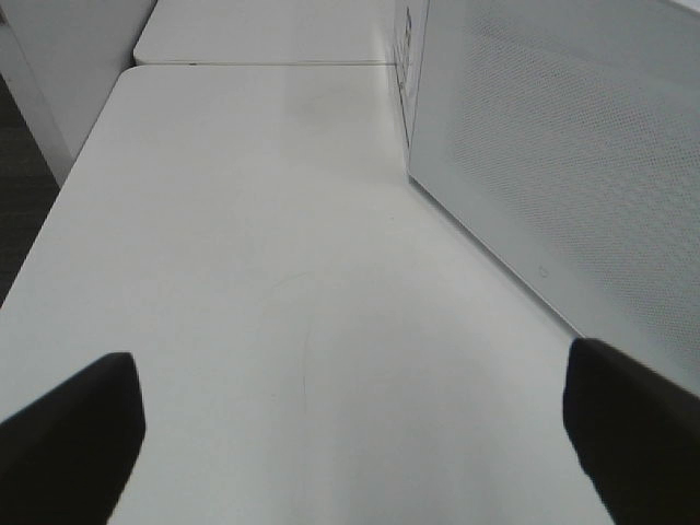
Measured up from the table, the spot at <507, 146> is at 4.7 inches.
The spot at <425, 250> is 0.0 inches above the table.
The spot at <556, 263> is 2.1 inches above the table.
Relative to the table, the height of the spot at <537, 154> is 5.1 inches.
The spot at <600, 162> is 6.0 inches above the table.
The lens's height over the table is 14.7 inches.
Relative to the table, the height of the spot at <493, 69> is 6.6 inches.
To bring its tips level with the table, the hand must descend 10.3 inches.
